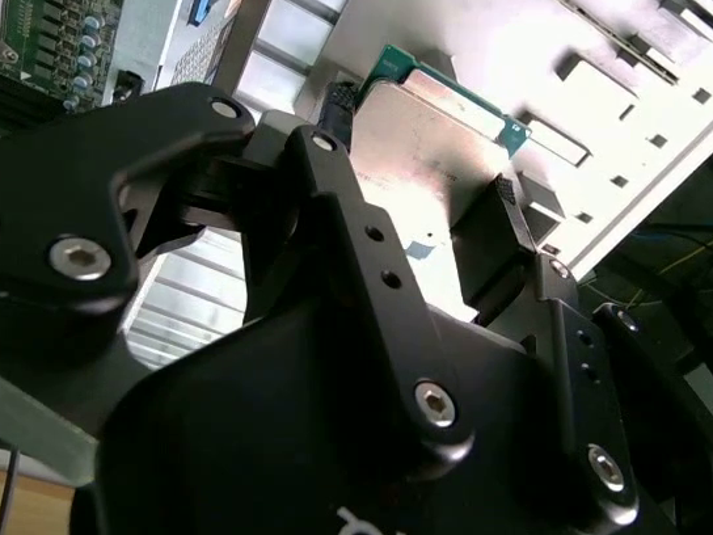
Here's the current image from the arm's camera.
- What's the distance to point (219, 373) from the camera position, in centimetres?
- It's 7 centimetres away.
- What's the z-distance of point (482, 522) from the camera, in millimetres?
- The depth is 67 millimetres.
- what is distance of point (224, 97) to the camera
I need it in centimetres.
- Roughly 11 centimetres.
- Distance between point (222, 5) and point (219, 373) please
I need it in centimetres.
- approx 24 centimetres
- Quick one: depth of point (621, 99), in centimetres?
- Somewhere near 34 centimetres.
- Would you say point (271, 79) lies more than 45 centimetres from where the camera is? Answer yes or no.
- No
